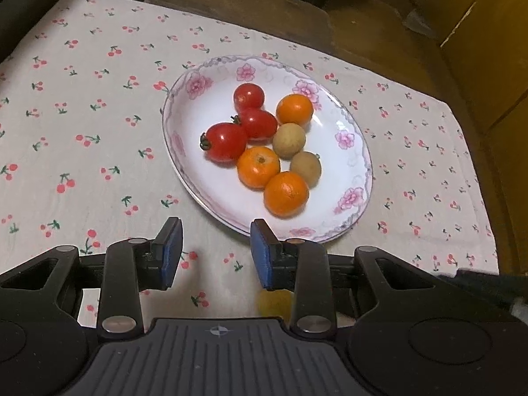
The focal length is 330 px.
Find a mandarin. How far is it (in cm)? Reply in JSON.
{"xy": [287, 190], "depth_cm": 23.1}
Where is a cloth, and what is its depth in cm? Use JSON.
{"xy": [55, 153], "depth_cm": 23.1}
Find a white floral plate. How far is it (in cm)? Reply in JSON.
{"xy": [198, 101], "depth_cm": 28.2}
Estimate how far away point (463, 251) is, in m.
0.286
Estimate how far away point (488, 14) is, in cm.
71.9
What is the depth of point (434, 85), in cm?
98.5
